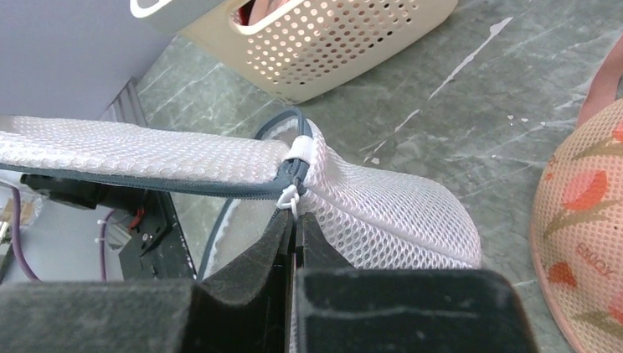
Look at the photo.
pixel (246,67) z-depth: 360 millimetres
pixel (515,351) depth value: 29 millimetres
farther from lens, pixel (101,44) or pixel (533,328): Pixel (101,44)
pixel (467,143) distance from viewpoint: 310 millimetres
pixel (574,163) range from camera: 231 millimetres
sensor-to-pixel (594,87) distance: 265 millimetres
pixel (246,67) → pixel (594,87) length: 293 millimetres
